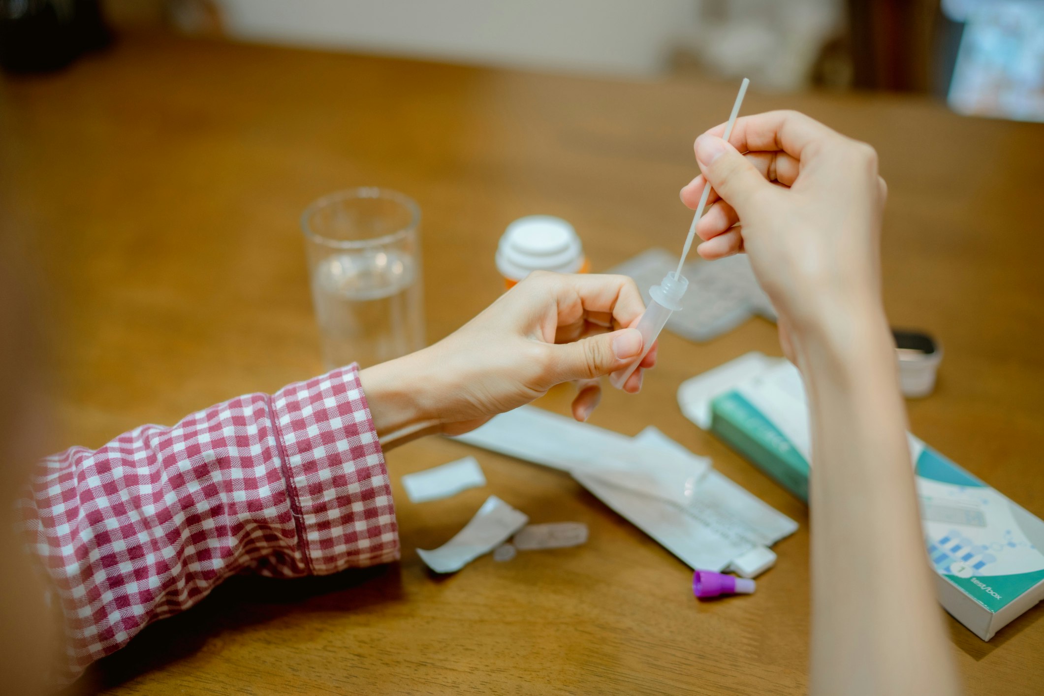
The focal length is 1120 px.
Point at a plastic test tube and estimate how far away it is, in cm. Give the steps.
Position in the image: (653, 320)
Edges: (617, 388), (679, 275)
Size in the image = sqrt((679 - 617)**2 + (388 - 275)**2) = 129 px
Actual size ~ 6.3 cm
Depth = focal length * actual size / size in the image = 1120 * 6.3 / 129 = 54.7 cm
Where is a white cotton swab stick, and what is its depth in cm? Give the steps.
Position in the image: (708, 184)
Edges: (675, 277), (745, 79)
Size in the image = sqrt((745 - 675)**2 + (277 - 79)**2) = 210 px
Actual size ~ 10.0 cm
Depth = focal length * actual size / size in the image = 1120 * 10.0 / 210 = 53.3 cm
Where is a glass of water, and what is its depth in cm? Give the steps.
Position in the image: (365, 275)
Edges: (359, 190), (372, 363)
Size in the image = sqrt((372 - 359)**2 + (363 - 190)**2) = 173 px
Actual size ~ 10.8 cm
Depth = focal length * actual size / size in the image = 1120 * 10.8 / 173 = 69.9 cm
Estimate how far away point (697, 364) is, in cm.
70.6
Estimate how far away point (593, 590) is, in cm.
55.3
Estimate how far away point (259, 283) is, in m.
0.78
